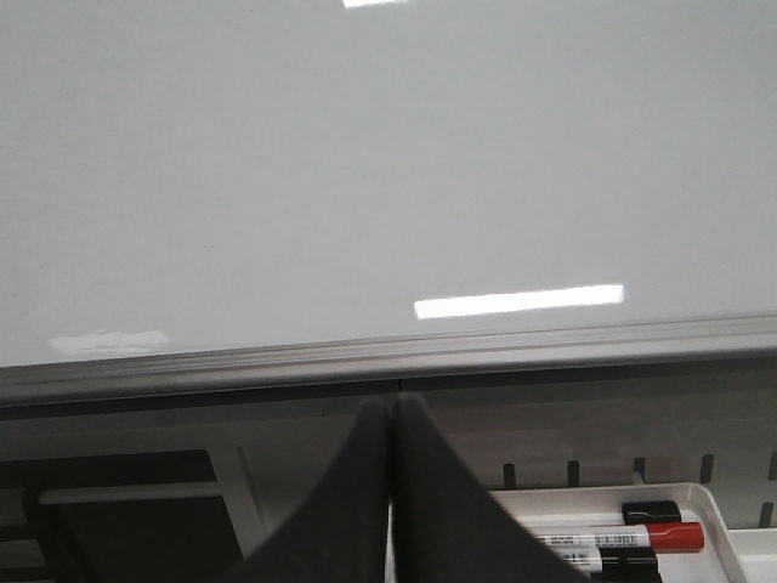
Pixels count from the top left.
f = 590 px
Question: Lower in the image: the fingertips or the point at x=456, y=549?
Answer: In the image, the point at x=456, y=549 appears lower than the fingertips.

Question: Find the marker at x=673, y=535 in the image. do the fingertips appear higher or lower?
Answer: In the image, the fingertips appear higher than the marker at x=673, y=535.

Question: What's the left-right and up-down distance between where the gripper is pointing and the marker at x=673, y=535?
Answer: Before approaching the marker at x=673, y=535, the arm must first move 16.6 centimeters right and 19.4 centimeters down.

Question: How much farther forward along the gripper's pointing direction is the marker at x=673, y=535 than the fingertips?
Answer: The approach depth from the fingertips to the marker at x=673, y=535 is about 17.6 centimeters.

